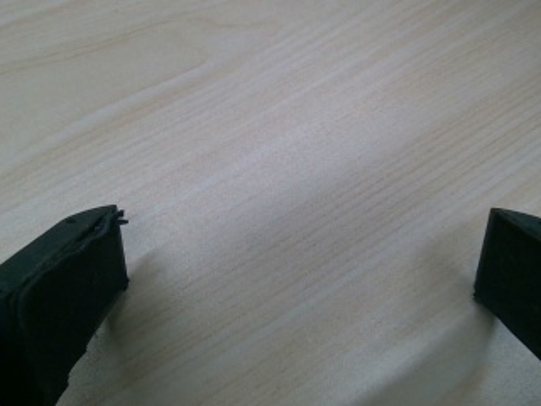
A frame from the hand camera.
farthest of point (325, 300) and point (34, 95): Point (34, 95).
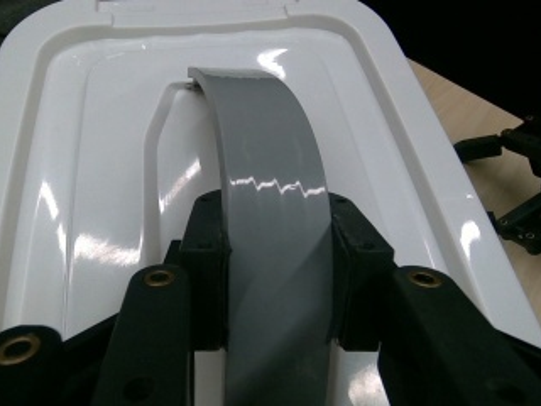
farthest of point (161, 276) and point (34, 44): Point (34, 44).
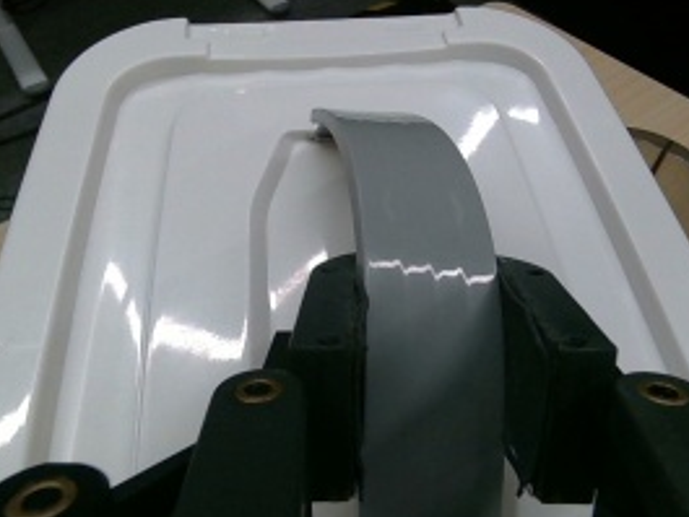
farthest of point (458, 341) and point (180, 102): Point (180, 102).
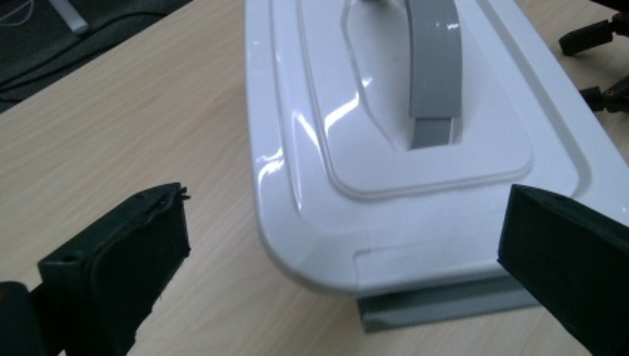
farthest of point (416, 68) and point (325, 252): Point (416, 68).
